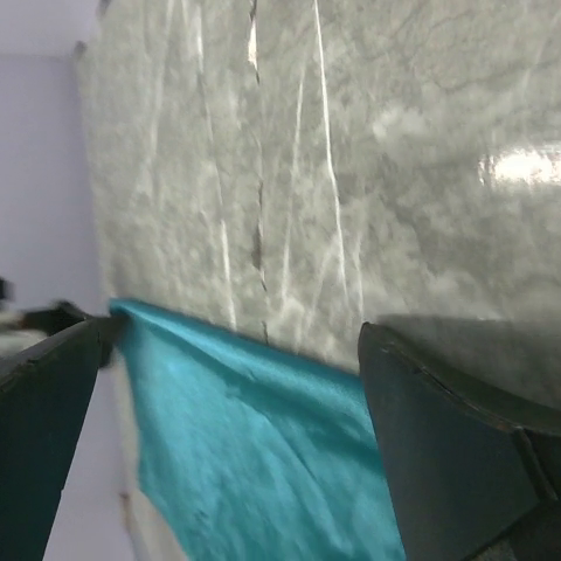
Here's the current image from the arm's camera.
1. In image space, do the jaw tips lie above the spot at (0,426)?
yes
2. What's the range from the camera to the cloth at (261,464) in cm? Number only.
24.5
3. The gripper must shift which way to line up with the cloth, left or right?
right
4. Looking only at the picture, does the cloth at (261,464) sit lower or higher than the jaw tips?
lower
